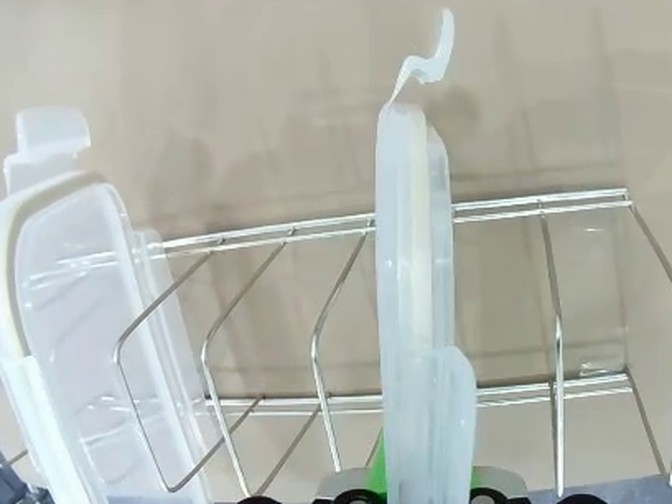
Of the pair the point at (455, 480) and the point at (226, 371), the one farther out is the point at (226, 371).
Along the camera's viewing axis, the point at (177, 130) is 27.5 cm out.
In the depth comparison of the point at (234, 20) and the point at (20, 198), the closer one is the point at (20, 198).
As the crow flies, the point at (402, 466) to the point at (20, 198) is 12.6 cm.
